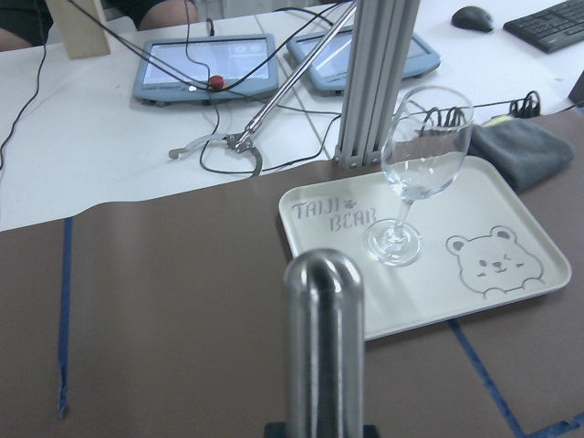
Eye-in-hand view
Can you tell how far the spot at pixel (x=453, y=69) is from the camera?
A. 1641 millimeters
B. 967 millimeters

B

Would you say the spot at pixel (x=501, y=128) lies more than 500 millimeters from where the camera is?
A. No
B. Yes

B

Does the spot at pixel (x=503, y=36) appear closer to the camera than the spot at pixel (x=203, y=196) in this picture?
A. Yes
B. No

B

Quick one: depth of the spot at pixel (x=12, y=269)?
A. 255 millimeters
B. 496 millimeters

B

